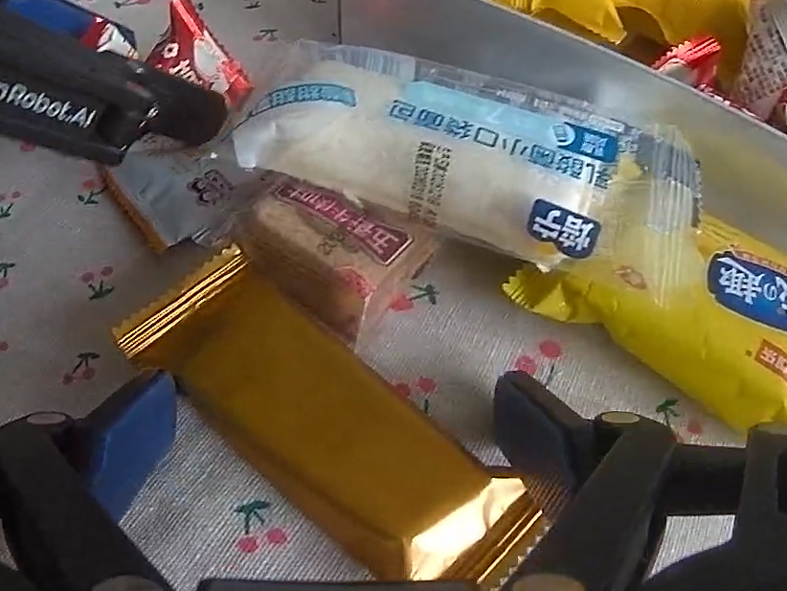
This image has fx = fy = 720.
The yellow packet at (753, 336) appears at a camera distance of 149 millimeters.
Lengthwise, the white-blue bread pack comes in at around 114 millimeters.
